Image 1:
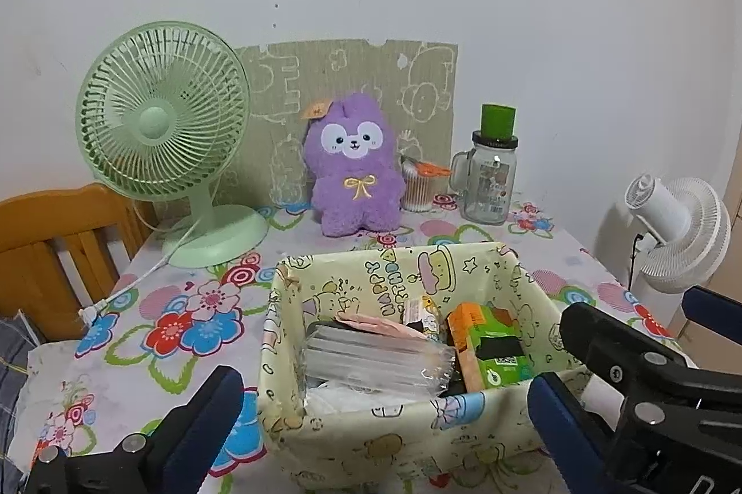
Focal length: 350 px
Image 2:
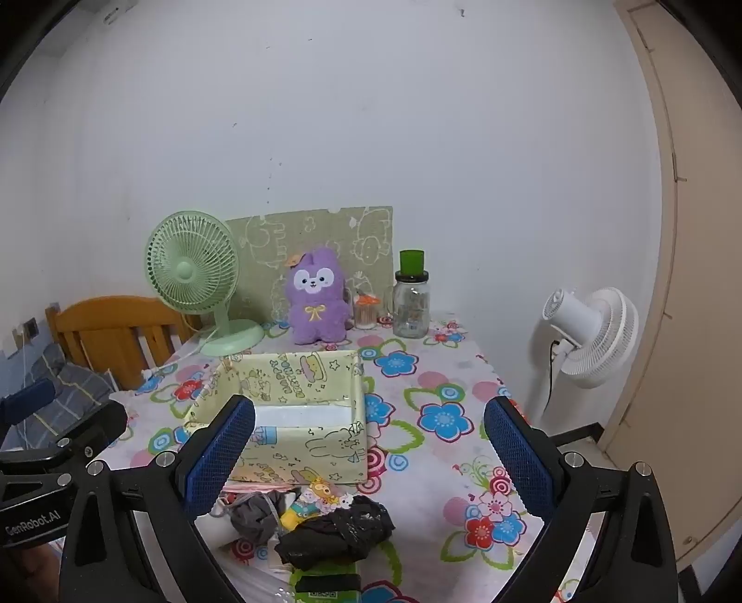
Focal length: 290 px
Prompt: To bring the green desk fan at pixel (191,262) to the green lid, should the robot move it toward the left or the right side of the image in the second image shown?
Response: right

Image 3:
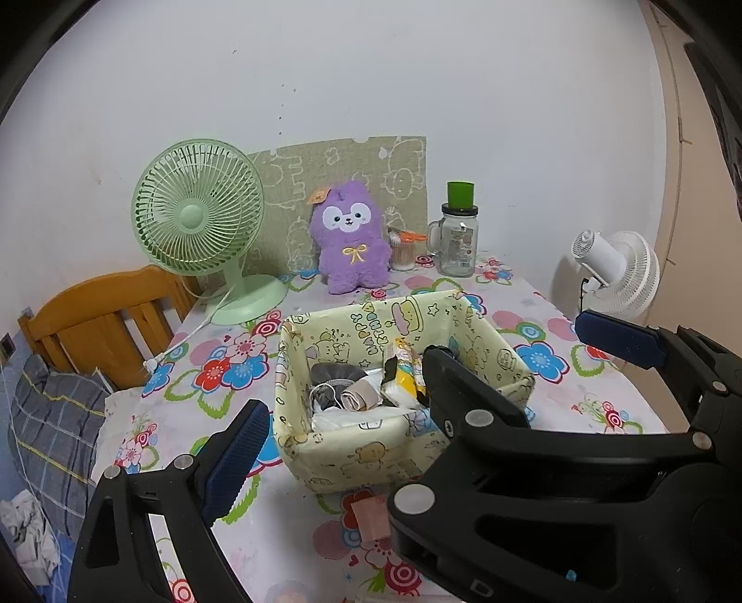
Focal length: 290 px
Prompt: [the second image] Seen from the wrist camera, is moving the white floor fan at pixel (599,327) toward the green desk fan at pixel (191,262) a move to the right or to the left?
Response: left

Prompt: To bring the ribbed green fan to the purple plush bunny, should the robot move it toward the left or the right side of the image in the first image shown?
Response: right

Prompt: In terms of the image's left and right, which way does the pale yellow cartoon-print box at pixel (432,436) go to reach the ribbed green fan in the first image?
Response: left

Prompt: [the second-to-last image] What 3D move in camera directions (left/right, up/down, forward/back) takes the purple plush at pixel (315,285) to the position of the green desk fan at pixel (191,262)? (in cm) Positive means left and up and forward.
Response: +21.4, +3.3, -15.9

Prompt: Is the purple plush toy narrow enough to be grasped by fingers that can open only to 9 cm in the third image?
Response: No.

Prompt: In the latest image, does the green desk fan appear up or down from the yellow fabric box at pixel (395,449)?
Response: up

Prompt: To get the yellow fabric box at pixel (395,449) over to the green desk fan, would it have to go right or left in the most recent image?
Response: left

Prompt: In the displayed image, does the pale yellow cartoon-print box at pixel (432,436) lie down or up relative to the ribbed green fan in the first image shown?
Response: down

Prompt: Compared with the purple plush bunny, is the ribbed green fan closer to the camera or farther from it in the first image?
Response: closer

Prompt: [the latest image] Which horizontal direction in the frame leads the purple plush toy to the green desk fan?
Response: left

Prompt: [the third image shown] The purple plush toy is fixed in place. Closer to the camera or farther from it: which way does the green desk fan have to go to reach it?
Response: farther

